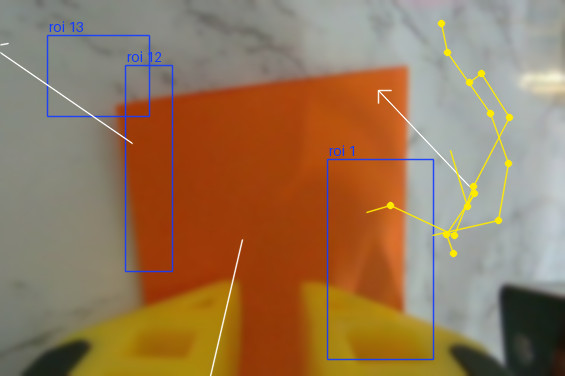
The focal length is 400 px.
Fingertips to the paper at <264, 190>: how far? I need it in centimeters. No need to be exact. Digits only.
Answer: 3
